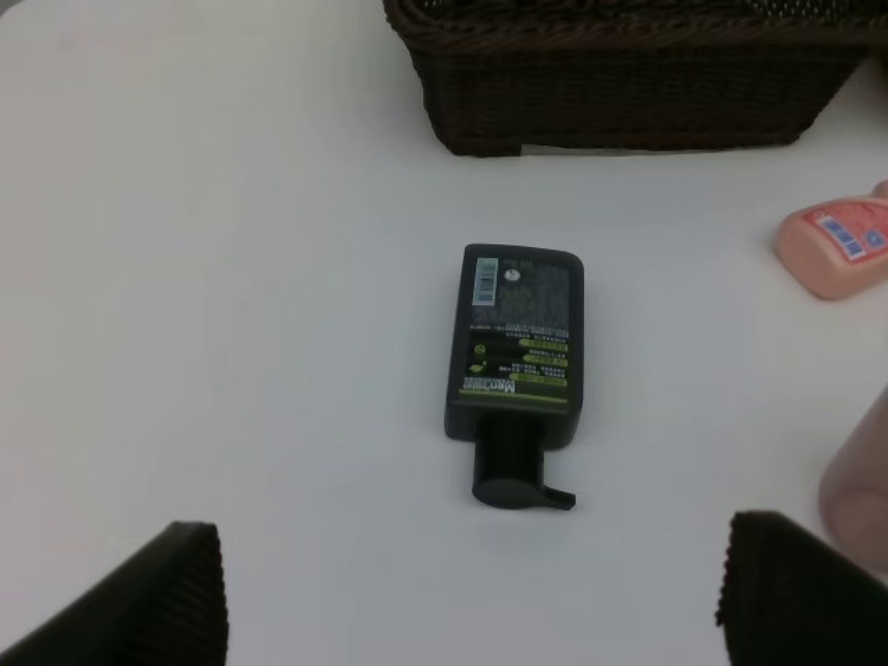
Input: Sideways distance, fingertips to the pump bottle located at 515,354?
Output: 1.1 in to the right
Input: Where does the pink bottle located at 840,243 sit laterally compared with the fingertips?
Output: 8.0 in to the right
Input: Would a 7 in advance of the TCP along its approach vector fall short of the pump bottle located at 515,354?
Output: Yes
Input: Tell me the distance from the camera to the pink bottle located at 840,243.
Output: 17.6 in
